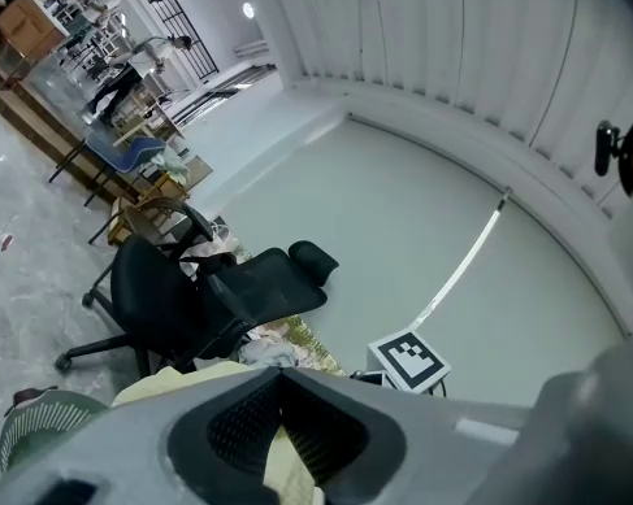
shallower of pixel <326, 343> and pixel <177, 133> - pixel <326, 343>
point-to-point distance pixel <190, 426>–pixel <269, 112> - 283.7 centimetres
pixel <190, 426> compared to pixel <143, 148>, nearer - pixel <190, 426>
pixel <118, 204> camera depth - 119.8 centimetres
